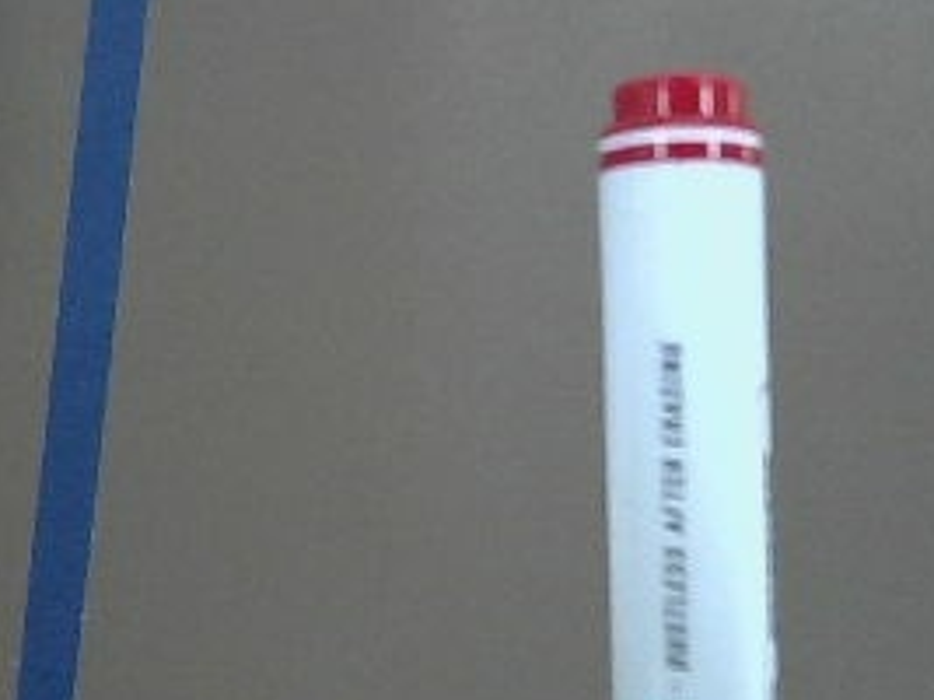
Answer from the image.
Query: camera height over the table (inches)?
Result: 12.2
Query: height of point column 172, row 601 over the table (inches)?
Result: 0.0
